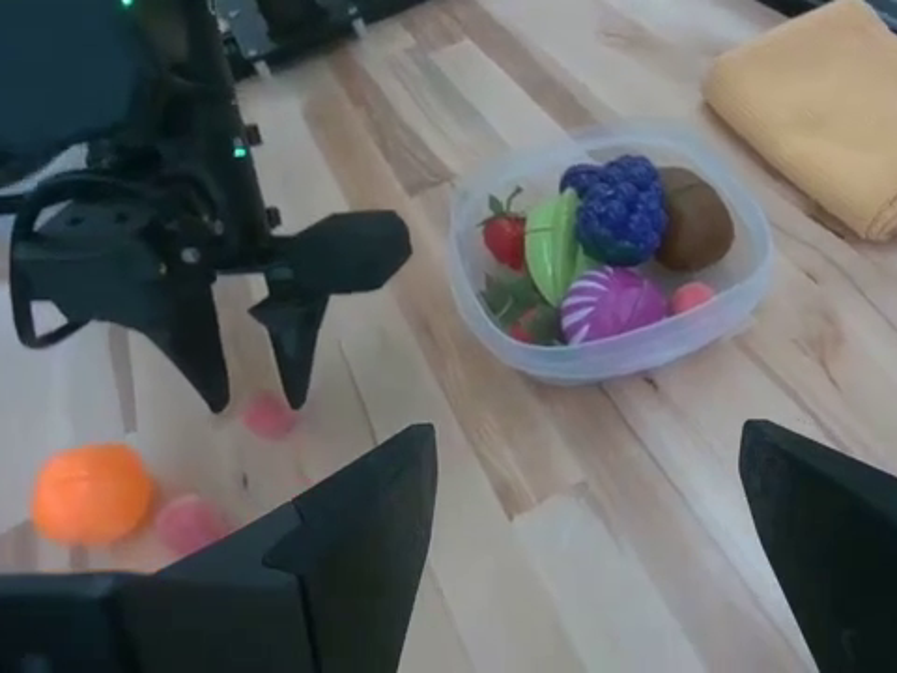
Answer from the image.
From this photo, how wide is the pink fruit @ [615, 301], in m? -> Just about 0.035m.
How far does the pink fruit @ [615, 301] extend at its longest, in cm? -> Around 5.1cm, longest side.
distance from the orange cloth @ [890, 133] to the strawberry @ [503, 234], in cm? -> It's about 24.7cm.
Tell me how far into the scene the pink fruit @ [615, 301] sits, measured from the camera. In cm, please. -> Roughly 30.3cm.
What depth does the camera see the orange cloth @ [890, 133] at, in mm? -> I'd estimate 372mm.
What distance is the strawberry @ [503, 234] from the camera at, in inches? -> About 14.5in.
